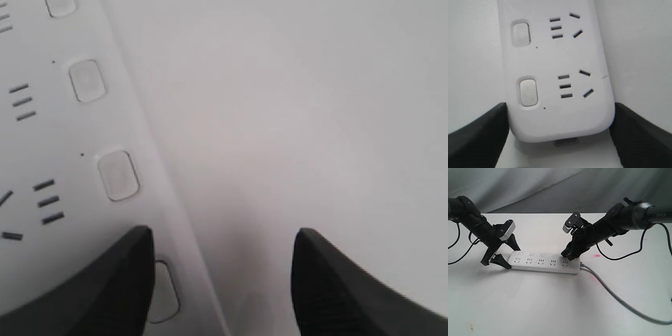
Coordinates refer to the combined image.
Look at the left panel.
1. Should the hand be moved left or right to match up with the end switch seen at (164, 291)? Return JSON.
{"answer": "left"}
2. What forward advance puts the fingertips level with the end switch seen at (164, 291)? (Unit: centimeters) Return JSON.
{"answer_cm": 0.9}
